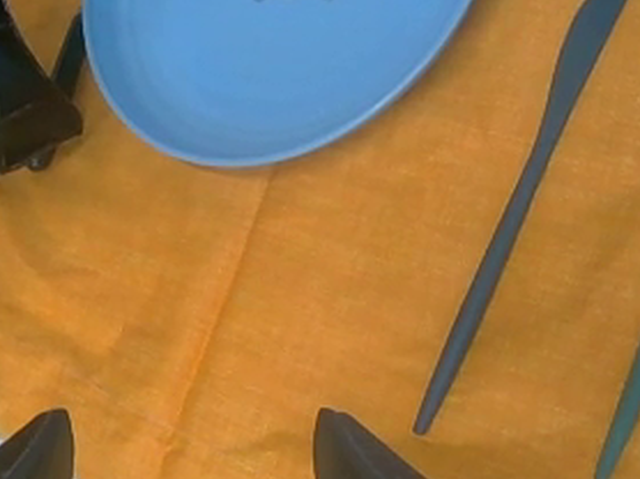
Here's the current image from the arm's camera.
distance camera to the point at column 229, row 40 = 17 in
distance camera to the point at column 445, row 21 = 14 in
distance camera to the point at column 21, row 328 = 17 in
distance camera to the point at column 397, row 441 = 14 in
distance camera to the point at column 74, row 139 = 18 in
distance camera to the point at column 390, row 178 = 15 in
